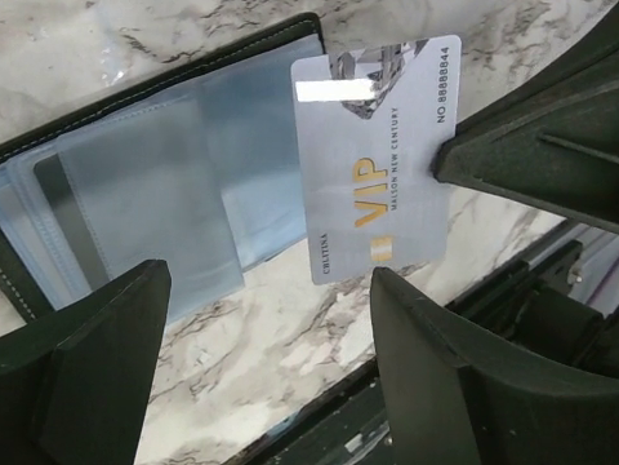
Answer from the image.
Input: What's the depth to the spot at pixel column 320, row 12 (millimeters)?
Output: 220 mm.
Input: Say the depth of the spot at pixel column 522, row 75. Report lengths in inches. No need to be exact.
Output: 14 in.
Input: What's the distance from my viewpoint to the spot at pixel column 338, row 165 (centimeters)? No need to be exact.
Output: 16 cm.
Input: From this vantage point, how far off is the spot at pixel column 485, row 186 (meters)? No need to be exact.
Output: 0.18 m.
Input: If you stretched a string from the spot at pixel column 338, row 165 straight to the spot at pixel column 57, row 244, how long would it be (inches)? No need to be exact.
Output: 4 in.
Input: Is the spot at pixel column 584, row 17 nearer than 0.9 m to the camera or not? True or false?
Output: True.
